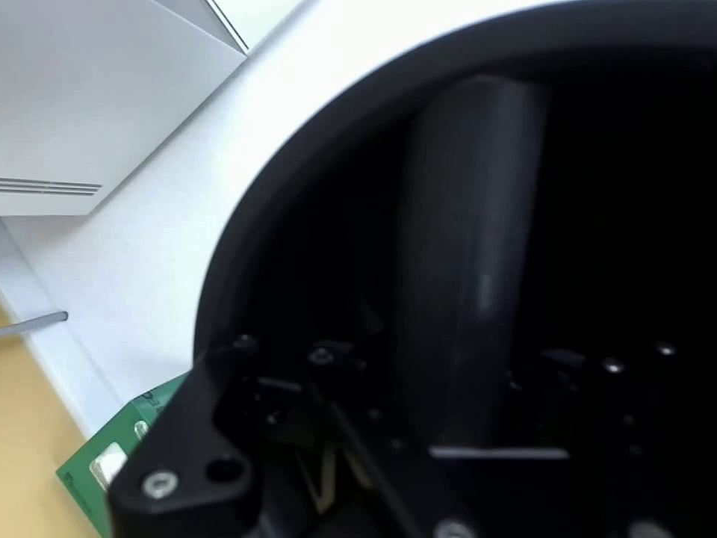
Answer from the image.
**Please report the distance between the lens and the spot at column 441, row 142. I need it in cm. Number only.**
11.7

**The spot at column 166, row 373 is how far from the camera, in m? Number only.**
0.580

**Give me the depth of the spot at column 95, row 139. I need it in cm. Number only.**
45.2

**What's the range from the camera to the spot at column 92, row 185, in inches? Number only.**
20.4

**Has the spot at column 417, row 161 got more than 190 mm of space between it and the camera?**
no

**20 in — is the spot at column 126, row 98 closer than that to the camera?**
yes

